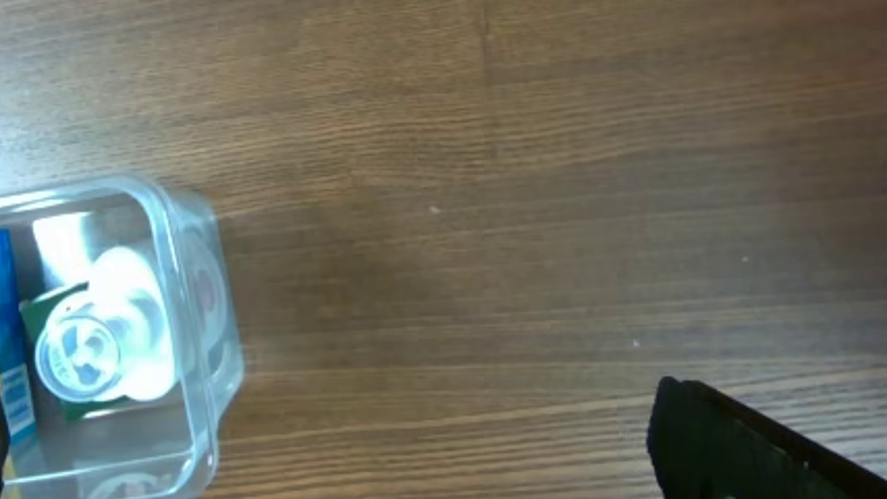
the container @ 123,452 left-right relation to gripper:
left
the container @ 123,452 along-axis offset from the gripper tips (cm):
19.3
Tool tip up/down in camera frame to the container @ 123,452:
down
